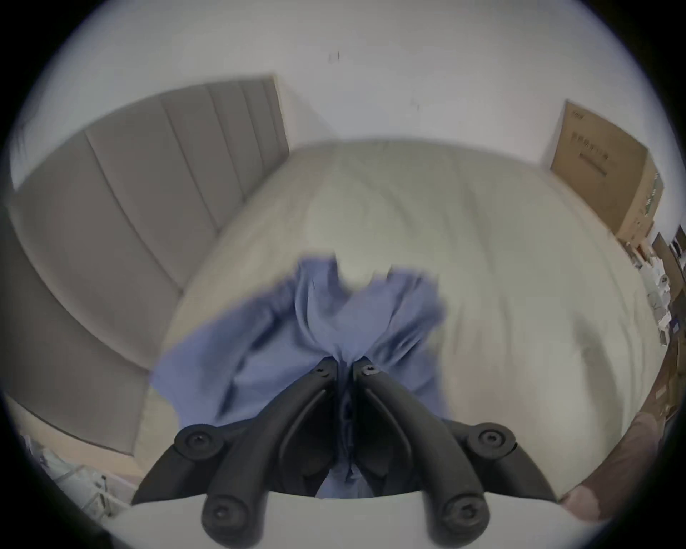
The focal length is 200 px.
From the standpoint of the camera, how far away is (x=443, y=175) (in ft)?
1.595

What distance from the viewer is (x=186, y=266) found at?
310 millimetres

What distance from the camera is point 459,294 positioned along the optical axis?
254mm

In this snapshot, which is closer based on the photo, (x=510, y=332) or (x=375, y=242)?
(x=510, y=332)

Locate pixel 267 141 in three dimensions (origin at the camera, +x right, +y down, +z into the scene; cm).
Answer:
(-26.2, -46.4, 57.1)

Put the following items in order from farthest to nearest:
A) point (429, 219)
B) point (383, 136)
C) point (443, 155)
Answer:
1. point (383, 136)
2. point (443, 155)
3. point (429, 219)

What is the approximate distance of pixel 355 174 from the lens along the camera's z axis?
1.690 feet

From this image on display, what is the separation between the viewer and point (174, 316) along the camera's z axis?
27.6 centimetres

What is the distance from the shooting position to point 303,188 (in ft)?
1.621

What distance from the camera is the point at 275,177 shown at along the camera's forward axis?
591 millimetres

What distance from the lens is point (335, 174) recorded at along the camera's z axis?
530 mm

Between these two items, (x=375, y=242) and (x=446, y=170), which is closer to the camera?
(x=375, y=242)

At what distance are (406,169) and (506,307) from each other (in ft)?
1.501

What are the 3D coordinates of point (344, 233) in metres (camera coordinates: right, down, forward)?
(0.003, -0.074, 0.355)

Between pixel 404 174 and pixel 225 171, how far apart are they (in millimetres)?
461

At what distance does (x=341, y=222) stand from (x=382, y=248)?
10.5cm

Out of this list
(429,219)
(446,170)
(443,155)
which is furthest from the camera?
(443,155)

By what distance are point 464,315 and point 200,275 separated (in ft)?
1.491

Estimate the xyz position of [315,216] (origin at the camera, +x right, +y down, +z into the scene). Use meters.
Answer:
(-0.056, -0.120, 0.401)

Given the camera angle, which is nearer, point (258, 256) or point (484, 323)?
point (484, 323)

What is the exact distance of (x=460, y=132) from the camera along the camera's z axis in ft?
2.282

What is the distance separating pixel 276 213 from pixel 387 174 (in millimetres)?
311

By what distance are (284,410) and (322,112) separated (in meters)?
1.008
